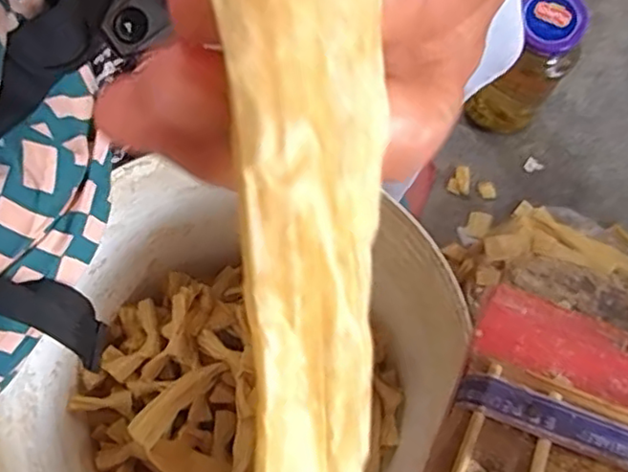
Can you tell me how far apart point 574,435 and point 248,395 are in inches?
10.98

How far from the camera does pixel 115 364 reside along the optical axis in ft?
1.698

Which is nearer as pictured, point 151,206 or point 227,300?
point 151,206

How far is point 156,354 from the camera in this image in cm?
52.1

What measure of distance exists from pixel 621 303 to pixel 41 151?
11.83 inches

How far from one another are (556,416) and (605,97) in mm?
717

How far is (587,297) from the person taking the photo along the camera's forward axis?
1.079ft

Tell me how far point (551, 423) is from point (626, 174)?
65.8cm

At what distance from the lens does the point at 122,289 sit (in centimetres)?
54.1

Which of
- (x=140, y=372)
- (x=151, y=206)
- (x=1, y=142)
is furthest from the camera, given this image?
(x=140, y=372)

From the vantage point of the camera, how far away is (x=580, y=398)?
0.281 metres

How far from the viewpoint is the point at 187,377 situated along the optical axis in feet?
1.647

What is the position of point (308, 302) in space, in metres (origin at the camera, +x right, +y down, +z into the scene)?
(-0.001, 0.011, 0.102)

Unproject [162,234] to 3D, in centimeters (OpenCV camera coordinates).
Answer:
(-12.0, 0.1, 50.5)

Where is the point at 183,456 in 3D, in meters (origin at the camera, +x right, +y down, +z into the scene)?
(-0.104, 0.175, 0.488)

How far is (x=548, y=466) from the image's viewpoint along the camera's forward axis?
0.892ft

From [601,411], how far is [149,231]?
0.334 meters

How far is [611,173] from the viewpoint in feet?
2.774

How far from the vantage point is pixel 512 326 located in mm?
312

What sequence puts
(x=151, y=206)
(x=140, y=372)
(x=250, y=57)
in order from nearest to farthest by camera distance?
(x=250, y=57) → (x=151, y=206) → (x=140, y=372)

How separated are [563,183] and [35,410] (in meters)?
0.685
